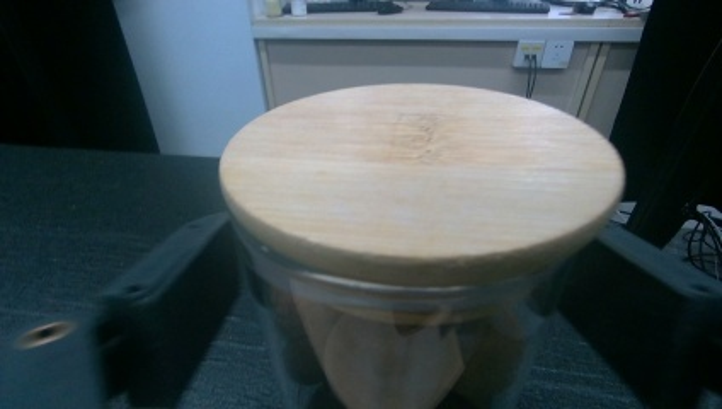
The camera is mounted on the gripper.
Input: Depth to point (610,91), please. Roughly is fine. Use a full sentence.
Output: Point (610,91) appears at a camera distance of 1.3 m.
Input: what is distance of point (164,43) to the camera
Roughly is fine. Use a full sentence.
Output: Point (164,43) lies at roughly 1.4 m from the camera.
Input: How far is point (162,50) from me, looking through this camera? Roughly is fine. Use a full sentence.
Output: Point (162,50) has a depth from the camera of 1.5 m.
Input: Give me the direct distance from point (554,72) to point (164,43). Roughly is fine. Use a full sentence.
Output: As the crow flies, point (554,72) to point (164,43) is 1.5 m.
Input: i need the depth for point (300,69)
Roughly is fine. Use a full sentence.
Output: Point (300,69) is at a depth of 1.5 m.
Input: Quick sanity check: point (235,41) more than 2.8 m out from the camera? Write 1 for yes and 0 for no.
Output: 0
